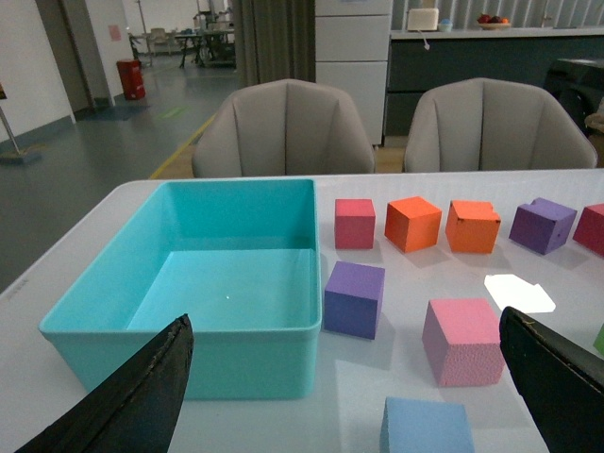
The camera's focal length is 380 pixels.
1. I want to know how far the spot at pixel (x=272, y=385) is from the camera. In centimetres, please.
34.5 centimetres
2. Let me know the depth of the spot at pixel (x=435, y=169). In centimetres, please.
101.5 centimetres
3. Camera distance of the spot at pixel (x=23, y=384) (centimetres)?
38.6 centimetres
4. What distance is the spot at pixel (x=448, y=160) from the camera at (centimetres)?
103.6 centimetres
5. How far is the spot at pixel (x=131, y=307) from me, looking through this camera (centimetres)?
46.3 centimetres
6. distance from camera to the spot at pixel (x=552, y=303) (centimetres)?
47.2 centimetres
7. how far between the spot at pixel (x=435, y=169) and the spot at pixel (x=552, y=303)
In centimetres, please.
60.3 centimetres
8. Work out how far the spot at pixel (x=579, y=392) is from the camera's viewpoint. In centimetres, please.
7.5 centimetres
